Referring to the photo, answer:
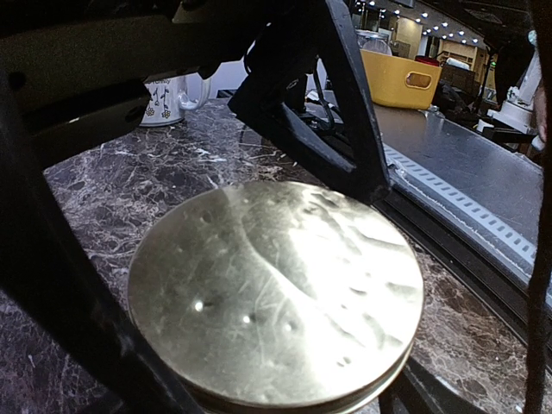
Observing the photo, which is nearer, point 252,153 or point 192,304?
point 192,304

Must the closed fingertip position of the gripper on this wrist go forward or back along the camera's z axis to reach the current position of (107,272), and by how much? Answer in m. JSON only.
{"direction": "forward", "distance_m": 0.061}

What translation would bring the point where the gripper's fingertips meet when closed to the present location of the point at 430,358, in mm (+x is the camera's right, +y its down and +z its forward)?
(79, 22, 29)

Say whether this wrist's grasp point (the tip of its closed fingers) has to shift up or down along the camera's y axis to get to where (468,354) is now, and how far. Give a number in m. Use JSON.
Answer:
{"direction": "down", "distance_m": 0.025}

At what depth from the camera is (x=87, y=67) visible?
0.06m

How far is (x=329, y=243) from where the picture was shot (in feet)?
0.27

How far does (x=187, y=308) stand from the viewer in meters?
0.06

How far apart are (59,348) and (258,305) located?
0.12 metres

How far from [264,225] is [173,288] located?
33 mm

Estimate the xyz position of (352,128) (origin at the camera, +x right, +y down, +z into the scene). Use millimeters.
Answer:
(28, -27, 96)

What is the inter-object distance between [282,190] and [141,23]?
6.9cm

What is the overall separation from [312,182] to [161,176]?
0.452 feet

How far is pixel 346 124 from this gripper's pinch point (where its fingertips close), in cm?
8.6

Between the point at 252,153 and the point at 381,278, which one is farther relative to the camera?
the point at 252,153

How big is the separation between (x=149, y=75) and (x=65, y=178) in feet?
0.72

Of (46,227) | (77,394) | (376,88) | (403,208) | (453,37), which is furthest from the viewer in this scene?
(453,37)

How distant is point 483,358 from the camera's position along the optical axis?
0.12 m

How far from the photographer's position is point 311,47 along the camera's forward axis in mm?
93

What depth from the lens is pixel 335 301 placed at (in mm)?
66

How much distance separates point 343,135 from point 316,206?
33.0cm

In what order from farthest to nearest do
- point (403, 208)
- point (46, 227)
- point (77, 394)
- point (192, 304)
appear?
point (403, 208), point (77, 394), point (192, 304), point (46, 227)

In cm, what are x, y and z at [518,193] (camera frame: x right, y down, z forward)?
(33.3, -1.9, 29.8)

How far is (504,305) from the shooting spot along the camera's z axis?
5.87 inches

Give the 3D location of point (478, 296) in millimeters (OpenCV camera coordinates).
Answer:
(139, 58, 157)

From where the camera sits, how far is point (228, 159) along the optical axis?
29.4 centimetres

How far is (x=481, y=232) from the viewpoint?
21.2 centimetres

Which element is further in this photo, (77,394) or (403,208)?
(403,208)
